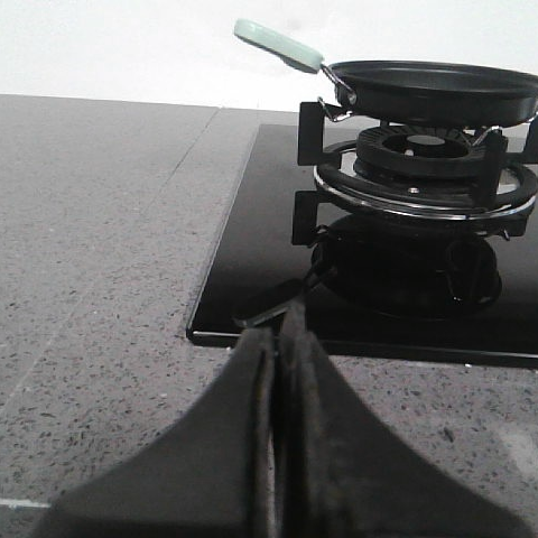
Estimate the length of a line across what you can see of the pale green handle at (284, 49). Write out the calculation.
Actual span ≈ 6.3 cm
Edges: (234, 26), (321, 66)
Apparent span = sqrt((321 - 234)^2 + (66 - 26)^2) = 96 px
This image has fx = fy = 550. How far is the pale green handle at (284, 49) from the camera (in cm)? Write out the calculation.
Distance from the camera = focal length * actual span / apparent span = 550 * 6.3 / 96 = 36.1 cm
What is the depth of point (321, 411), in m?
0.083
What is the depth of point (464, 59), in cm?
67.5
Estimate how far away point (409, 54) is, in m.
0.676
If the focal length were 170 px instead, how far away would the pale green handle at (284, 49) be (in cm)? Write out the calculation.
Distance from the camera = focal length * actual span / apparent span = 170 * 6.3 / 96 = 11.2 cm
